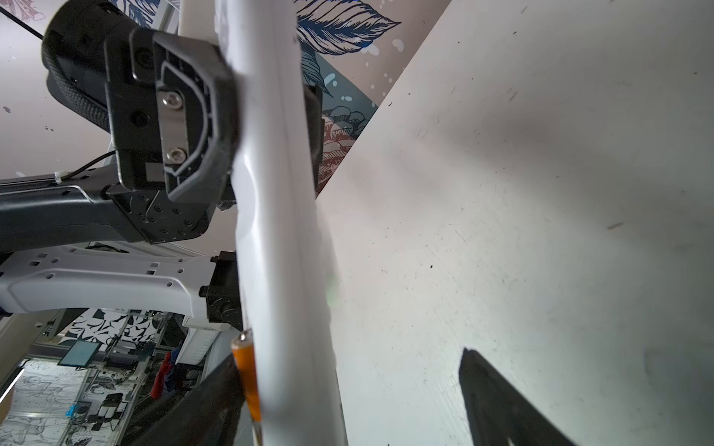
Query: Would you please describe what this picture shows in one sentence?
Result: A tilted close-up view shows a scuffed pale surface with a rounded white edge, black and white robot arm parts on the left, and a leaf-patterned backdrop and a cluttered area behind.
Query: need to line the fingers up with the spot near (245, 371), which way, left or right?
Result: Left
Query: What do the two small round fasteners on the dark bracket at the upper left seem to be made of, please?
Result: They seem to be made of metal.
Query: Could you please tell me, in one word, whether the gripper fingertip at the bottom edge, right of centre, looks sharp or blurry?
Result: Blurry
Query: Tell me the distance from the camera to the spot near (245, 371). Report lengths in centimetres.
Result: 7.8cm
